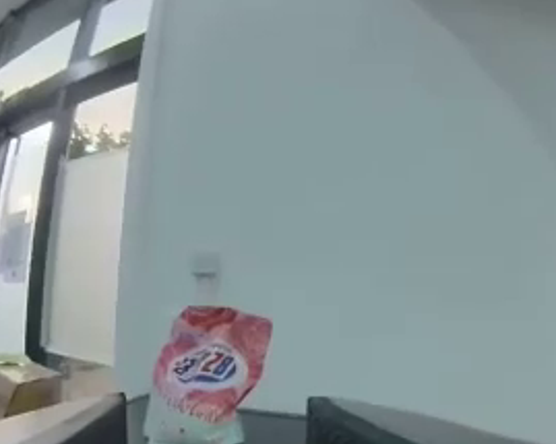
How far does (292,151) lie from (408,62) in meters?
0.581

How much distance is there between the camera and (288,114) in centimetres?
118.8

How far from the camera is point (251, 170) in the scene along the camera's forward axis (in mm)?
1166

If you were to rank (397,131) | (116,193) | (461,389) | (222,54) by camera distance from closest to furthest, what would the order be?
(461,389) → (397,131) → (222,54) → (116,193)

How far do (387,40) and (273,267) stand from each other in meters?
1.011

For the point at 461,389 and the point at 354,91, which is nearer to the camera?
the point at 461,389

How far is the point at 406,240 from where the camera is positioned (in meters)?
1.013

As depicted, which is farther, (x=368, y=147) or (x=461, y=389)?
(x=368, y=147)

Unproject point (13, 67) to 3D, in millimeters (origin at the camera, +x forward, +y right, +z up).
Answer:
(2392, -2705, 1739)

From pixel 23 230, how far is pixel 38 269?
16.29 inches

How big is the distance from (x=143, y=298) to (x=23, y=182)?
1777mm

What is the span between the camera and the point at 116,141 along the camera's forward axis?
1.781 meters

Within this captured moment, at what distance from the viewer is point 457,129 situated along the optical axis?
1059 mm

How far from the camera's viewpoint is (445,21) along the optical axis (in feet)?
3.775

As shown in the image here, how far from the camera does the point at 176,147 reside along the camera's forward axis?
4.124 feet

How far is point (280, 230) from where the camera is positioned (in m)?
1.094

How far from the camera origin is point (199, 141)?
1.240 m

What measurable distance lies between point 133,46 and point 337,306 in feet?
6.757

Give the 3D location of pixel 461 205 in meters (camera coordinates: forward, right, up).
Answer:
(1.004, 0.613, 0.059)

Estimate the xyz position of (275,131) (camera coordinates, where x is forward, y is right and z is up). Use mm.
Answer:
(1183, -2, 348)

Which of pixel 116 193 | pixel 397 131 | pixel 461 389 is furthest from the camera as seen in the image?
pixel 116 193

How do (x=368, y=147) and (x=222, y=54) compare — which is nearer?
(x=368, y=147)

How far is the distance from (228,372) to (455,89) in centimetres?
121.3
